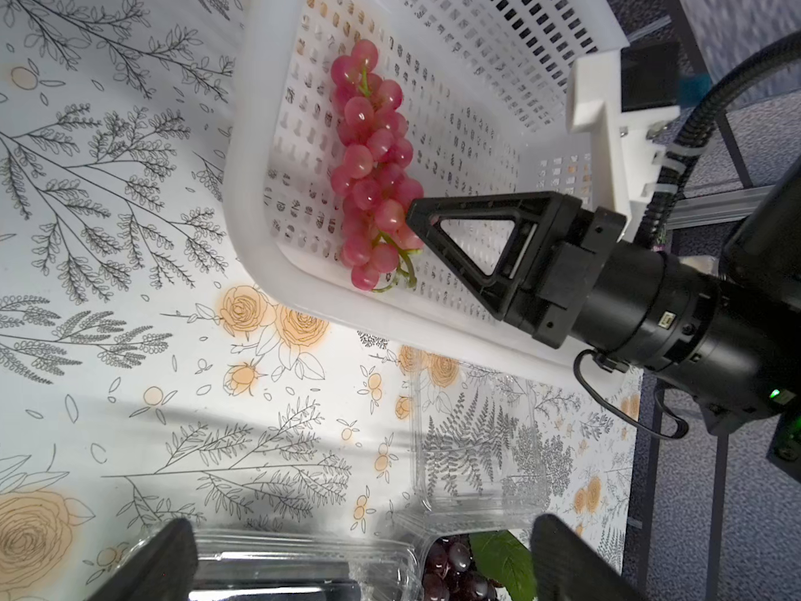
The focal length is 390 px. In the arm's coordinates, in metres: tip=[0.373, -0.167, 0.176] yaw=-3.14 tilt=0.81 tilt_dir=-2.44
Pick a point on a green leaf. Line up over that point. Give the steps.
Green leaf: at (504, 560)
Where the gripper would land: (183, 414)
Gap right in the image ≈ 0.234 m
Gap up in the image ≈ -0.135 m
Image right, in the arm's axes = (cos(yaw), sin(yaw)) = (cos(-3.14), sin(-3.14)) = (-1.000, -0.002)
Image up, in the arm's axes = (-sin(yaw), cos(yaw)) = (0.002, -1.000)
Move = gap right · image right + gap up · image up = 0.234 · (-1.000, -0.002) + (-0.135) · (0.002, -1.000) = (-0.234, 0.135) m
Goal = tip + move = (0.373, -0.167) + (-0.234, 0.135) = (0.139, -0.032) m
Distance to move = √((-0.234)² + 0.135²) = 0.270 m
Lined up before moving (within 0.02 m)? 0.270 ≥ 0.02, so no
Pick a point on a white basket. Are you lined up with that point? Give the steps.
White basket: at (481, 37)
Where the gripper would land: (183, 414)
Gap right in the image ≈ 0.201 m
Gap up in the image ≈ 0.255 m
Image right, in the arm's axes = (cos(yaw), sin(yaw)) = (cos(-3.14), sin(-3.14)) = (-1.000, -0.002)
Image up, in the arm's axes = (-sin(yaw), cos(yaw)) = (0.002, -1.000)
Move = gap right · image right + gap up · image up = 0.201 · (-1.000, -0.002) + 0.255 · (0.002, -1.000) = (-0.200, -0.255) m
Goal = tip + move = (0.373, -0.167) + (-0.200, -0.255) = (0.173, -0.422) m
Distance to move = √((-0.200)² + (-0.255)²) = 0.324 m
Lined up (within 0.02 m)? 0.324 ≥ 0.02, so no
